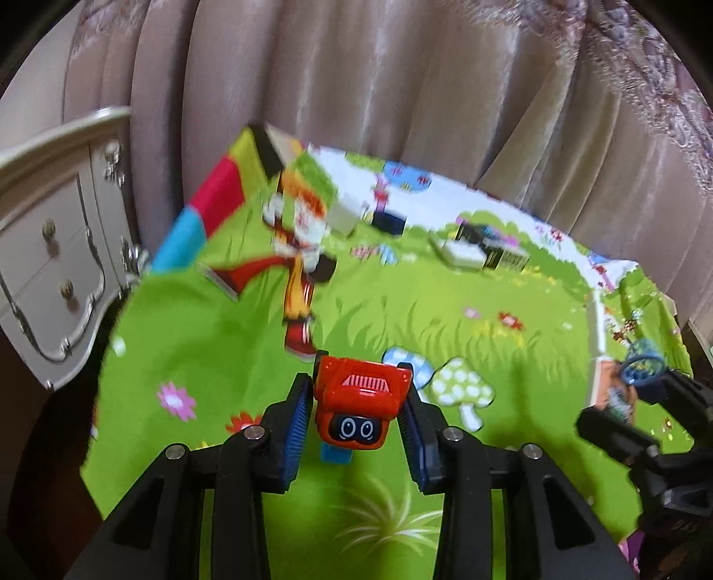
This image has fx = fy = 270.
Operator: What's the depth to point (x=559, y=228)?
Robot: 0.53 m
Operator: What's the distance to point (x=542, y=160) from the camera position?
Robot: 0.45 m
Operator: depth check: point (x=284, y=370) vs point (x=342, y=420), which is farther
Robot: point (x=284, y=370)
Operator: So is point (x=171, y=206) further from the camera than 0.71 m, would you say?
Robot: no
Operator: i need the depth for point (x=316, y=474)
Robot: 0.14 m
